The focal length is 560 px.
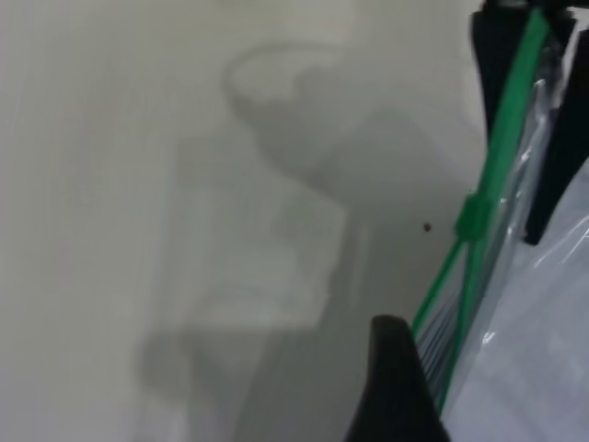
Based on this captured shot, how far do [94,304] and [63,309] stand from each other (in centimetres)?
1.4

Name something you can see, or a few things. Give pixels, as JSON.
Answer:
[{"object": "zipper", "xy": [502, 146]}, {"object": "slider", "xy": [474, 220]}]

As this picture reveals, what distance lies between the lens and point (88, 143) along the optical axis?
29.6 centimetres

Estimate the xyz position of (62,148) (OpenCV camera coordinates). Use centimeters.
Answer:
(-12.3, -4.1, 29.3)

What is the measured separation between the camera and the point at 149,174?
29.5 cm

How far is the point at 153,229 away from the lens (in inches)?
11.33

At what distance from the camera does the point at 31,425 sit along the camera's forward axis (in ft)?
0.851

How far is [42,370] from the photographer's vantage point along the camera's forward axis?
265 millimetres

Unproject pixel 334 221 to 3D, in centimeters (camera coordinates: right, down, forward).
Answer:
(1.8, -0.3, 29.8)

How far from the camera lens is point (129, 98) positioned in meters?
0.304

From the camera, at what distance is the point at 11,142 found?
0.290 metres

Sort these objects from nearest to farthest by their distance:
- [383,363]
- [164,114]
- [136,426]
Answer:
[383,363] < [136,426] < [164,114]

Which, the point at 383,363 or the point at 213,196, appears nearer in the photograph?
the point at 383,363

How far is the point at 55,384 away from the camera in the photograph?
0.265m

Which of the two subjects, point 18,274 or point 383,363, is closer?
point 383,363

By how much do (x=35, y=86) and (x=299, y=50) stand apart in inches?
5.63

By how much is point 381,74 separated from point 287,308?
144 mm

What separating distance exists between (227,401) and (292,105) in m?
0.159
